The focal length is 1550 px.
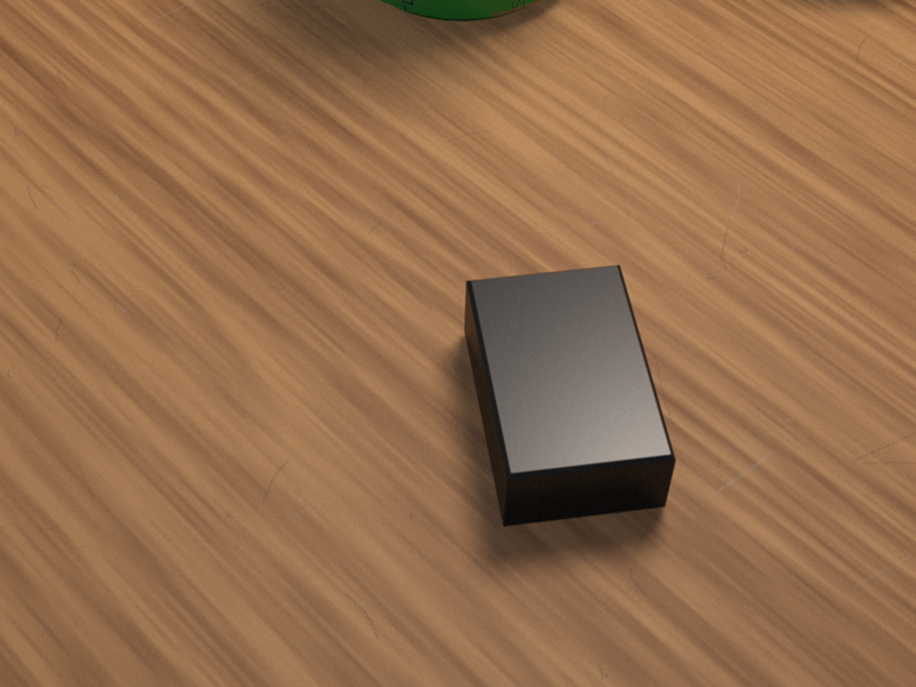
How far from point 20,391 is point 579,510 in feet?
0.462

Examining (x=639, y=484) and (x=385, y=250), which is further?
(x=385, y=250)

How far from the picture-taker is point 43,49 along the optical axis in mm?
462

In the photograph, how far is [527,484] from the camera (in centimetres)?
34.9

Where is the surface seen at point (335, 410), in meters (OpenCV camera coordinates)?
(-0.030, 0.016, 0.383)

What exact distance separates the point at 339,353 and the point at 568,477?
2.99 inches

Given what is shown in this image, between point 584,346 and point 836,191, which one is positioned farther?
point 836,191

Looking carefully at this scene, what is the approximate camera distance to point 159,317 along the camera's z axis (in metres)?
0.399

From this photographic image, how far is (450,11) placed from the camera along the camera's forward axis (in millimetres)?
462

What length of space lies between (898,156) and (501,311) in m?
0.140

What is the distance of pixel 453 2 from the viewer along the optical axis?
460 mm

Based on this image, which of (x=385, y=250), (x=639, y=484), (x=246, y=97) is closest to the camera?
(x=639, y=484)

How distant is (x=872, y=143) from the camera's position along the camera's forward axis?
44.4 centimetres

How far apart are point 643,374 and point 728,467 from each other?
0.109 feet

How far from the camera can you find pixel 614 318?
0.374 metres

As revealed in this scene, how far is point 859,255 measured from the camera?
0.417m

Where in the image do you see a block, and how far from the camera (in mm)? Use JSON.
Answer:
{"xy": [566, 396], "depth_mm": 359}

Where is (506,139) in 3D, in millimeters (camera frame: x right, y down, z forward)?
(14, -58, 442)
